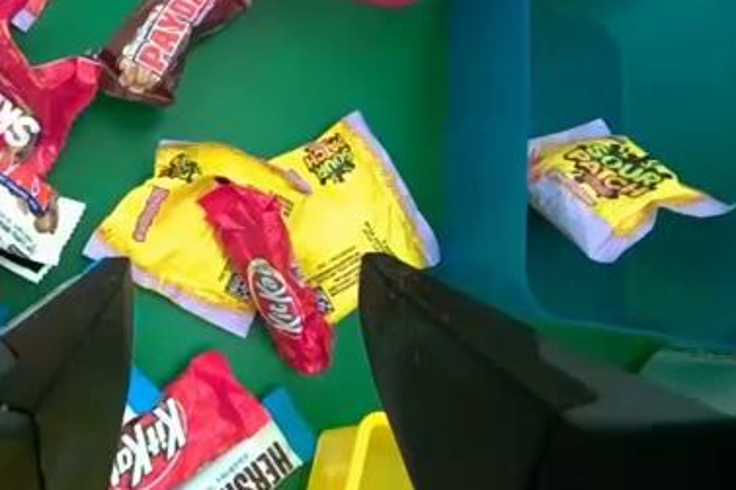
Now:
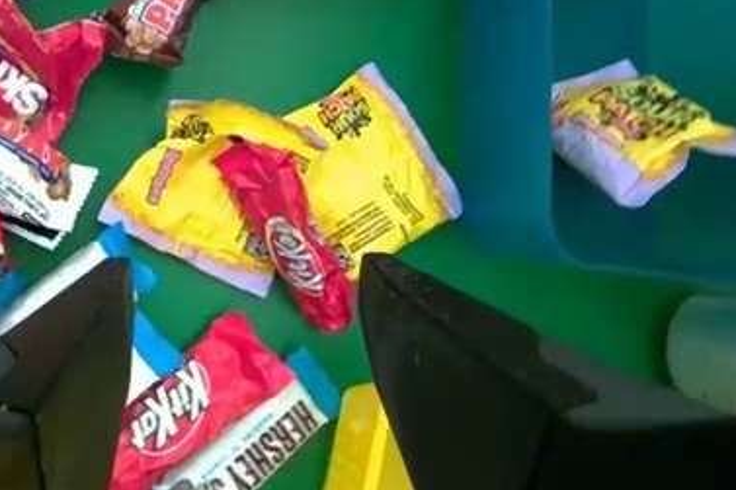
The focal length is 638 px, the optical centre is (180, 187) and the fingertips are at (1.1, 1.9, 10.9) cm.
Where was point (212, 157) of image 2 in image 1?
[198, 197]
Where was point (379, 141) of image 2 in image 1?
[362, 188]
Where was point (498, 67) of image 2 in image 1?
[478, 120]
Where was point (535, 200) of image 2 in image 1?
[511, 248]
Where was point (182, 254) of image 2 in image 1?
[165, 292]
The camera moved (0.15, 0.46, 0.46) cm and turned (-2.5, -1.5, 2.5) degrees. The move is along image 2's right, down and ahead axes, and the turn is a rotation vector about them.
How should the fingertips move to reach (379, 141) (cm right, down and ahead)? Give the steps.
Match in image 1: (362, 188)
Lens distortion: small
Corrected for the turn = (362, 188) rotated by (2.5, 1.5, -2.5) degrees = (380, 152)
Parallax in y = 152 - 141 = 11 px
Pixels from centre = 152 - 187 = -35 px
Depth = (focal length * move down - pixels from centre * move ahead) / parallax = (638 * 0.46 - (-35) * 0.46) / 11 = (293.48 - (-16.1)) / 11 = 309.58 / 11 = 28.1 cm
Right of the camera = (x - centre x) * depth / focal length = (379 - 180) * 28.1 / 638 = 8.8 cm
Down from the camera = (y - centre y) * depth / focal length = (141 - 187) * 28.1 / 638 = -2.0 cm
Offset = (right, down, depth) - fingertips = (8.8, -2.0, 28.1) - (1.1, 1.9, 10.9) = (7.7, -3.9, 17.2) cm
Would closing now pinch that exact spot? no
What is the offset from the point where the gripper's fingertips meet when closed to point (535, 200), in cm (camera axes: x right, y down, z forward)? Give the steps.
Match in image 1: (511, 248)
Lens distortion: small, but there's too little parallax to triangulate reliably
Depth ~ 23.3 cm
Right of the camera = (x - centre x) * depth / focal length = (535 - 180) * 23.3 / 638 = 13.0 cm
Down from the camera = (y - centre y) * depth / focal length = (200 - 187) * 23.3 / 638 = 0.5 cm
Offset = (right, down, depth) - fingertips = (13.0, 0.5, 23.3) - (1.1, 1.9, 10.9) = (11.9, -1.4, 12.4) cm
Would closing now pinch that exact spot? no
